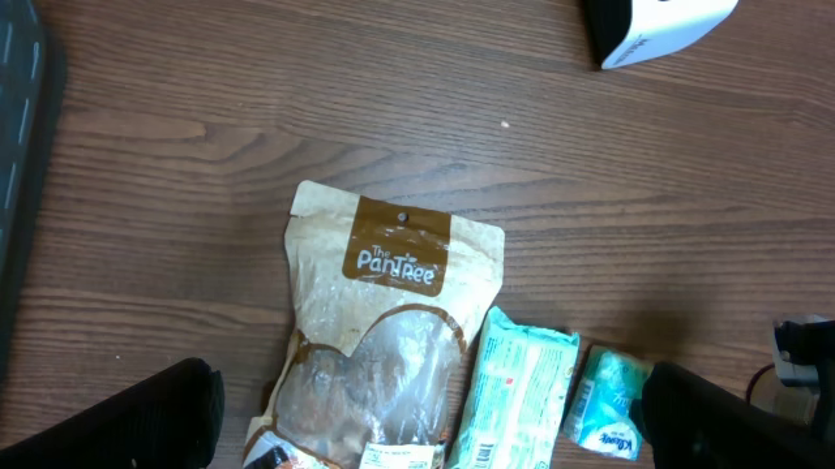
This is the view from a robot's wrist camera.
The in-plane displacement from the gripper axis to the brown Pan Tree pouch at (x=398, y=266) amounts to 1.5cm to the left and 7.3cm down.
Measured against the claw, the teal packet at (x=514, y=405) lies right.
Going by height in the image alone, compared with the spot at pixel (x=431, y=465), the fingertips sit higher.
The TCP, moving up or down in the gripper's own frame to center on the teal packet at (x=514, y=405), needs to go 17.5cm down.
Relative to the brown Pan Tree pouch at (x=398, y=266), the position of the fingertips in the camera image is lower.
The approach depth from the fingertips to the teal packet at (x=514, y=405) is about 15.2cm.
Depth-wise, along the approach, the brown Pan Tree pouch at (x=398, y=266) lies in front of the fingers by 17.9cm.
